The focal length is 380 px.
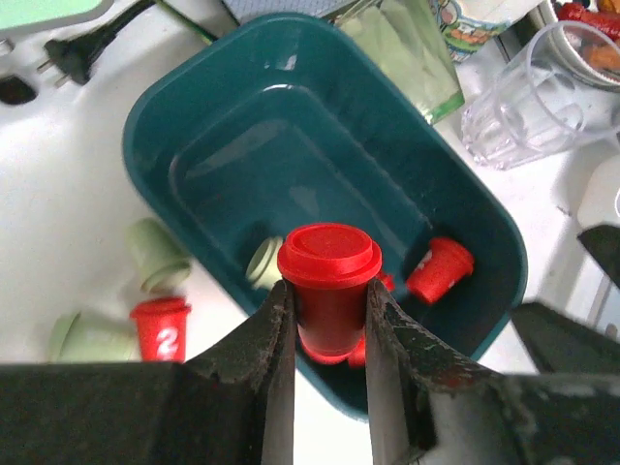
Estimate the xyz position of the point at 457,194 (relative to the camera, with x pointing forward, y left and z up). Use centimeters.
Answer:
(26.0, -10.1, 2.7)

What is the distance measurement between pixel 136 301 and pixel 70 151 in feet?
0.366

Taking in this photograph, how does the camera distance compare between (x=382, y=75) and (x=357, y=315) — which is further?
(x=382, y=75)

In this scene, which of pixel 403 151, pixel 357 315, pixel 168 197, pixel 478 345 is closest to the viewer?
pixel 357 315

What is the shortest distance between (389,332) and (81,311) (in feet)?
0.726

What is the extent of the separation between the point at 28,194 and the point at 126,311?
0.329ft

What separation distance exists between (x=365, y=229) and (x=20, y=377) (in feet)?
0.846

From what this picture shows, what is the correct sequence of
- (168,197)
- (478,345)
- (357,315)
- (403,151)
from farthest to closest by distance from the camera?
1. (403,151)
2. (168,197)
3. (478,345)
4. (357,315)

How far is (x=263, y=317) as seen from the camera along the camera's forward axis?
106 mm

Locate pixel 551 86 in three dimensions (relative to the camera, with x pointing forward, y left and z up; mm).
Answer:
(293, -188, 115)

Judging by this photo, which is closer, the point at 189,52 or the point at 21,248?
the point at 21,248

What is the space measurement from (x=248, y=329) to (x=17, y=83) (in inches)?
10.28

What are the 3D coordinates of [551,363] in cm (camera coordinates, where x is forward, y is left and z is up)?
(12.5, -8.0, -4.3)

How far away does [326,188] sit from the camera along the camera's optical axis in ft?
0.933

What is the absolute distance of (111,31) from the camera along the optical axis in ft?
0.872

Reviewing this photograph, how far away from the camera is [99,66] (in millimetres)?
267

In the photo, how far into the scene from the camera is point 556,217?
32.4 centimetres

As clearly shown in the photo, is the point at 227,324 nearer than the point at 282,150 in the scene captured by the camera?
Yes

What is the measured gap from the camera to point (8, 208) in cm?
24.1

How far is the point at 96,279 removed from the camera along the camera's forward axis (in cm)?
24.4

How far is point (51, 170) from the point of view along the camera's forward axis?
0.821 feet

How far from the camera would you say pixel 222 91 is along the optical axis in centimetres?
25.3

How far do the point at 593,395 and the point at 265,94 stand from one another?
11.03 inches
